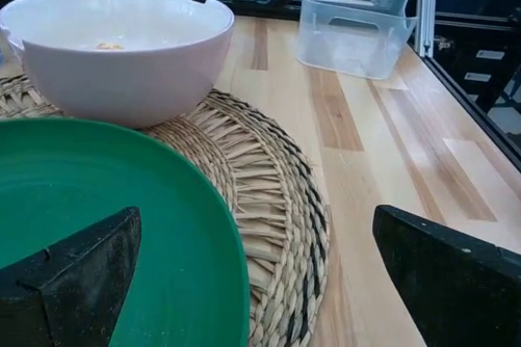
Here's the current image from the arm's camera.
* **the white bowl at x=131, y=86 L-R distance from jaws:** 78 millimetres to the left
* **jaw tips to the white bowl forward along the approach axis:** 142 millimetres
* **the plate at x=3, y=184 L/R of the jaws:** left
* **the plate distance along gripper axis:** 114 millimetres
